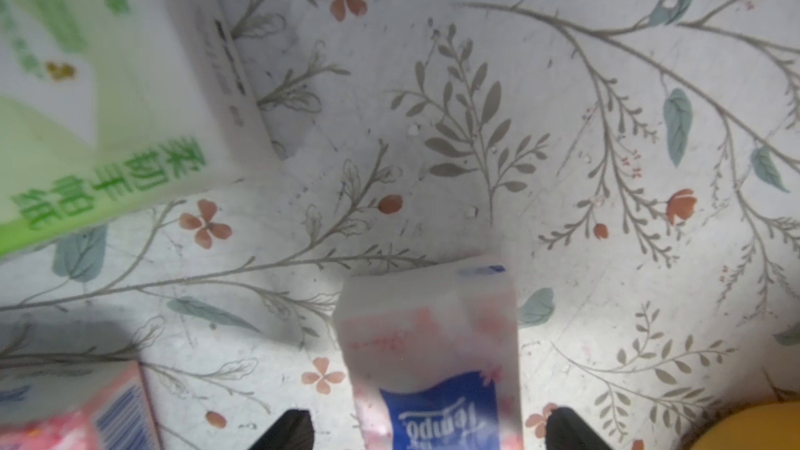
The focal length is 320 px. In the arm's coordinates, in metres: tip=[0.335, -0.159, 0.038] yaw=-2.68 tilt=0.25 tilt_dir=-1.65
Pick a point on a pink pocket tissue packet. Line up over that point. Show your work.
Pink pocket tissue packet: at (432, 388)
Where the gripper would land: (424, 425)
Gap right in the image ≈ 0.001 m
Gap up in the image ≈ 0.016 m
Image right, in the arm's axes = (cos(yaw), sin(yaw)) = (cos(-2.68), sin(-2.68)) = (-0.895, -0.445)
Image up, in the arm's axes = (-sin(yaw), cos(yaw)) = (0.445, -0.895)
Move = gap right · image right + gap up · image up = 0.001 · (-0.895, -0.445) + 0.016 · (0.445, -0.895) = (0.006, -0.015) m
New position = tip + move = (0.335, -0.159) + (0.006, -0.015) = (0.341, -0.174) m
Length of the move = √(0.006² + (-0.015)²) = 0.016 m
Lined up before the move (within 0.02 m)? 0.016 < 0.02, so yes
